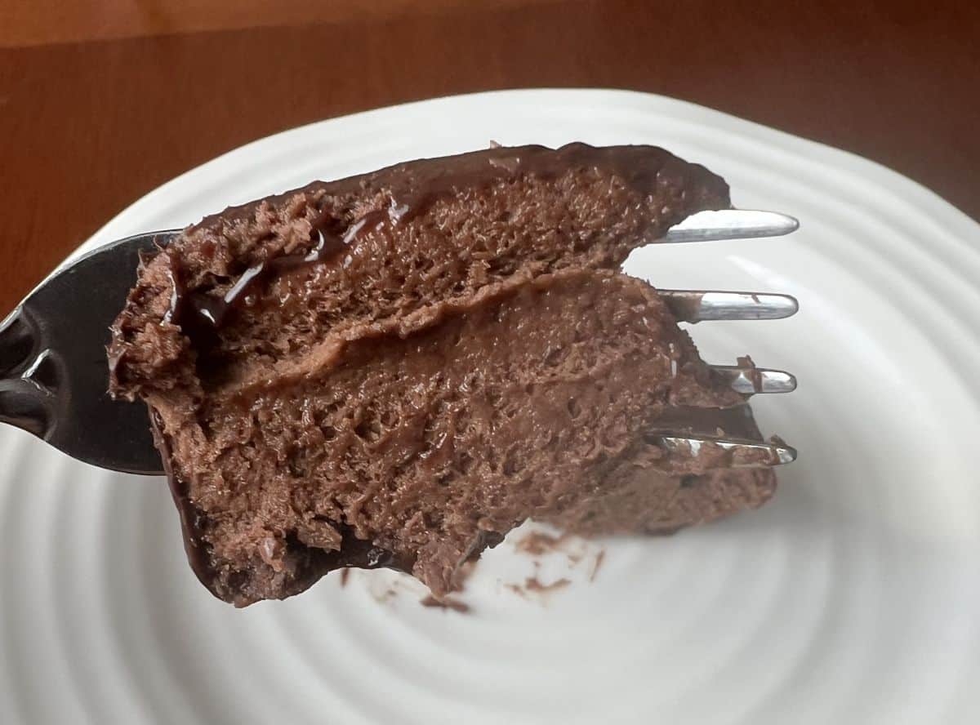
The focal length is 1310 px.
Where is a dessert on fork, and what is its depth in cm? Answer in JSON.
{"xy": [437, 369], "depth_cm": 12.2}
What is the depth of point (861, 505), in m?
0.147
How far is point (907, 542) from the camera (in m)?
0.143
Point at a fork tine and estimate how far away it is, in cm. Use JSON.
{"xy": [733, 450], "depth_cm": 13.1}
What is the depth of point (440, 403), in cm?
12.3
